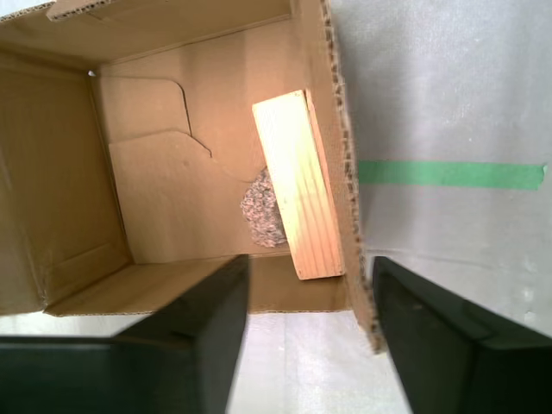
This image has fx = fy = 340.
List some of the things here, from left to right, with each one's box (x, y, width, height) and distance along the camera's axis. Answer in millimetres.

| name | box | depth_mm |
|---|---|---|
| cardboard box | [0, 0, 374, 332] | 313 |
| granite rock | [241, 168, 45, 80] | 273 |
| wooden block | [253, 91, 90, 188] | 215 |
| green tape strip | [358, 160, 189, 31] | 257 |

